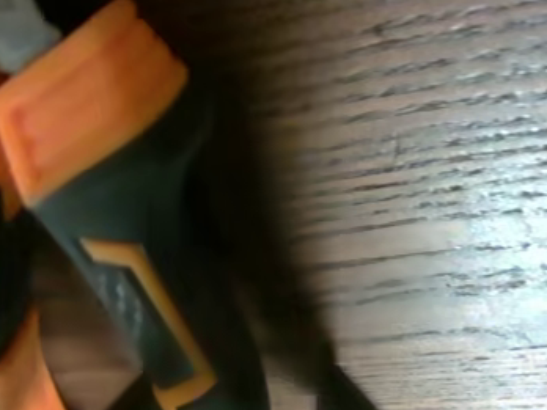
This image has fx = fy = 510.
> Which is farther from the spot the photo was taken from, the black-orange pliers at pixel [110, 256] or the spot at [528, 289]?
The spot at [528, 289]
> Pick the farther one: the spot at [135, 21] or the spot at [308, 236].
The spot at [308, 236]
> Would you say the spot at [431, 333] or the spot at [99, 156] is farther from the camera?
The spot at [431, 333]
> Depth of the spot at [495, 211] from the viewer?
7.7 cm
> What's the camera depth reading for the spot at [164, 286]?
6.1 cm
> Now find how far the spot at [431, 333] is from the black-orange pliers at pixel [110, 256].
6.0 cm
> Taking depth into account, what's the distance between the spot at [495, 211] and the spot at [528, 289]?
1.8 cm
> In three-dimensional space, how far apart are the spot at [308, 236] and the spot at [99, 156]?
3.9 cm
